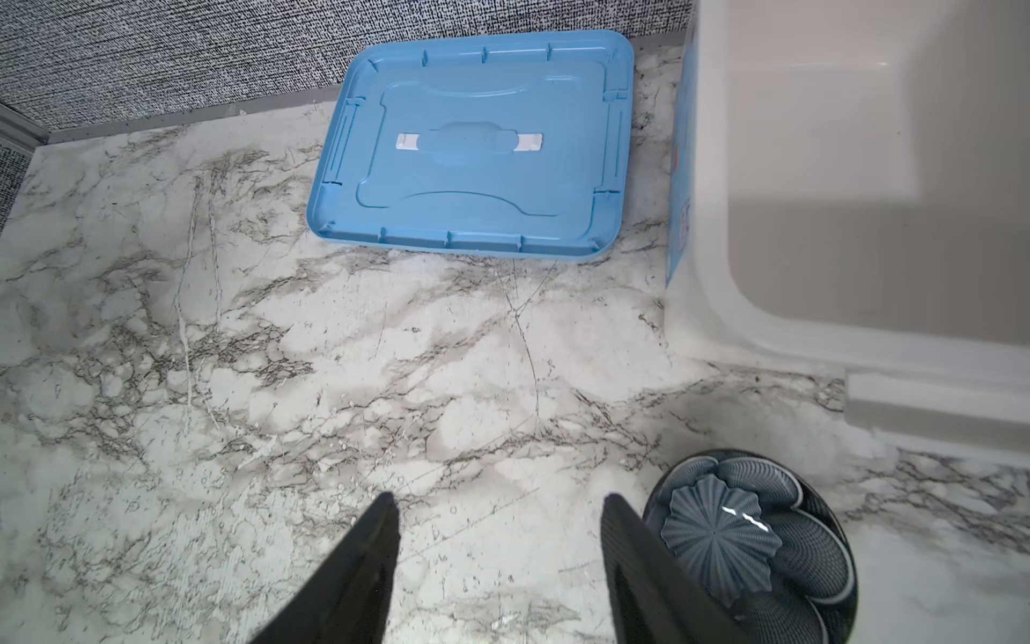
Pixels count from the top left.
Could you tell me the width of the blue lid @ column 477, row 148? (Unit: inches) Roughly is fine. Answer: Roughly 13 in.
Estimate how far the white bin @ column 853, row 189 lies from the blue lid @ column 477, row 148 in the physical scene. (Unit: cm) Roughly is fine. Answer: Approximately 34 cm.
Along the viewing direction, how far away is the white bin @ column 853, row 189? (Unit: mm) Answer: 306 mm from the camera.
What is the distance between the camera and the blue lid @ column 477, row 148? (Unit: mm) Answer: About 386 mm from the camera.
